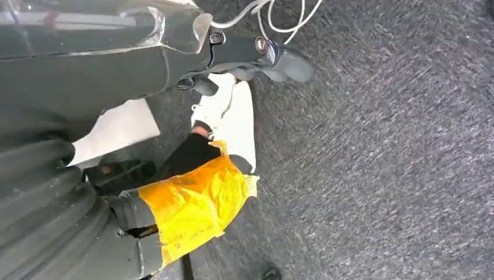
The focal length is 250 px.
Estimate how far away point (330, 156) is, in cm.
63.6
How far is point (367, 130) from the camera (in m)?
0.583
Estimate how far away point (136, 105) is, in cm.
104.9
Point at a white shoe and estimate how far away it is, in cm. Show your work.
Pixel: (235, 130)
Endpoints: (218, 128), (253, 126)
Apparent span = √((253 − 218)² + (128 − 126)²) = 35 px
Physical span ≈ 9.7 cm
Depth = focal length × physical span / apparent span = 250 × 9.7 / 35 = 69.3 cm
